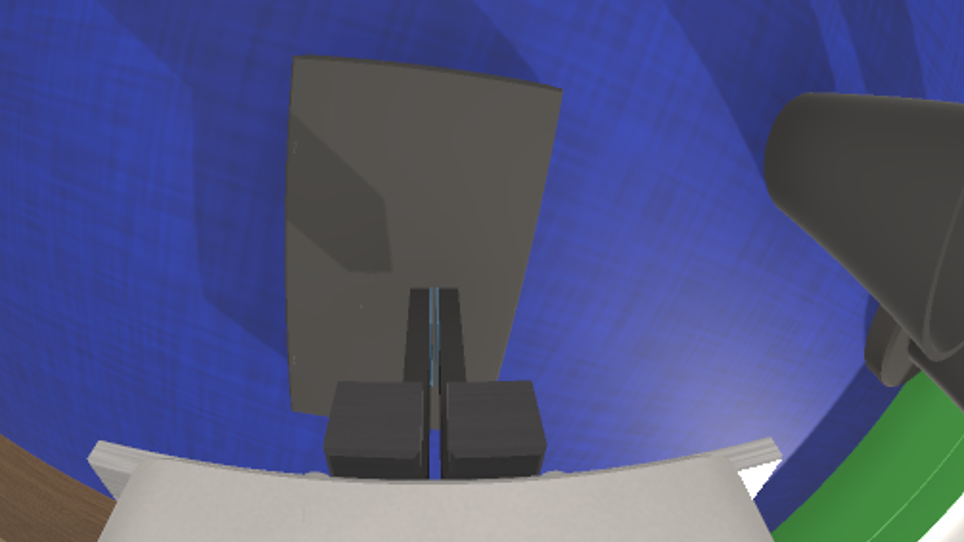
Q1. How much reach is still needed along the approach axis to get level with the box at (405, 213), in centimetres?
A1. 1.3

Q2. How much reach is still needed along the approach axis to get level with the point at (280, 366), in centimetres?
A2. 3.4

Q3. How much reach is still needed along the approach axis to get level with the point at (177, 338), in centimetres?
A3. 3.4

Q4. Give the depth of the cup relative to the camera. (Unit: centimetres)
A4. 7.0

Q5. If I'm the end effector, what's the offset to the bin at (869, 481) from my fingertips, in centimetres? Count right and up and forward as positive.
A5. +32.1, -17.0, -0.3

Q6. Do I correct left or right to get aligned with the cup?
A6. right

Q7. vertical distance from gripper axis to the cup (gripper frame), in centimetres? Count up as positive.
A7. +5.1

